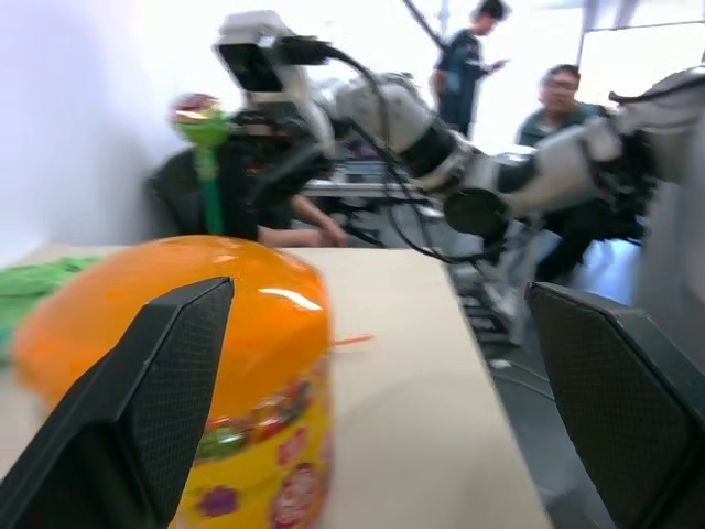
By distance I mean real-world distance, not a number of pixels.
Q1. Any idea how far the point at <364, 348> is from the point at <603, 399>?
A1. 0.439 m

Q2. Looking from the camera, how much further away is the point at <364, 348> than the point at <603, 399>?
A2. 0.432 m

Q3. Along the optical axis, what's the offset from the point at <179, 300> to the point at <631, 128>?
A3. 0.278 m

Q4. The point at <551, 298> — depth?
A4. 0.094 m

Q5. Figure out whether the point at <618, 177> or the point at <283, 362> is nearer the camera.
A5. the point at <283, 362>

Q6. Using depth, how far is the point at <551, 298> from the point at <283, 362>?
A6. 0.122 m

